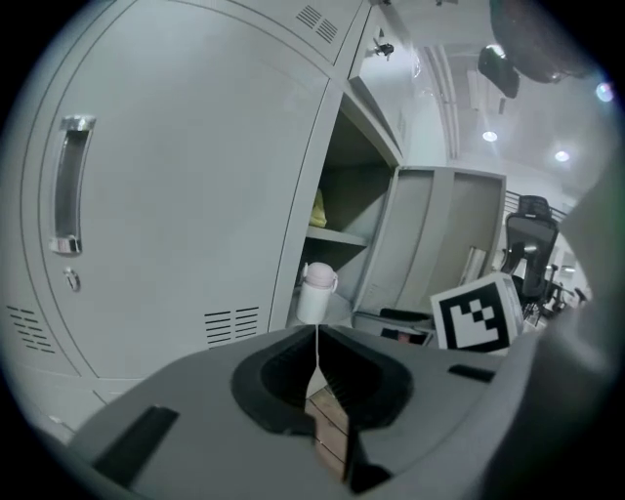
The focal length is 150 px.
Question: Guess how far the cup seen at [314, 294] is from the lens. (Unit: cm)
Answer: 29.5cm.

Question: Which has more distance from the camera: point [324, 371] or point [220, 290]?
Answer: Point [220, 290].

Question: How far does the camera sit from point [241, 149]? (Unit: cm)
Answer: 10.7cm.

